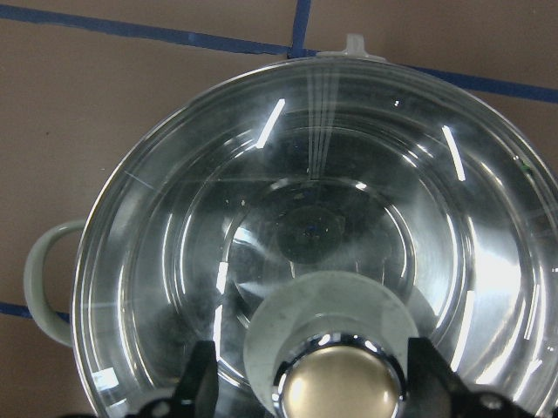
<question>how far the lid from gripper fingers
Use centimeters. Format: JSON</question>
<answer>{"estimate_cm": 12.4}</answer>
